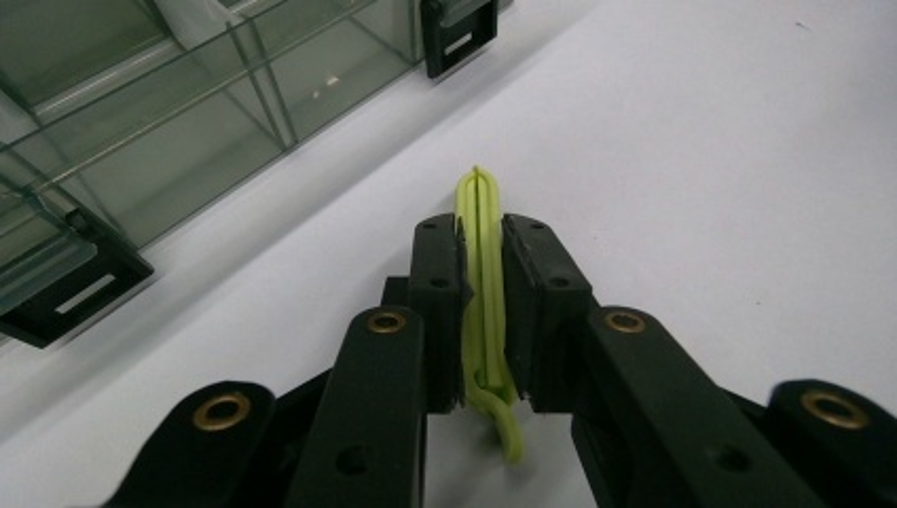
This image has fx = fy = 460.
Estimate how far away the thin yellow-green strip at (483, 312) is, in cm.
10.1
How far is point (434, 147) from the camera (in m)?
0.131
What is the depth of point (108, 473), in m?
0.091
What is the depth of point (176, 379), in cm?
10.0
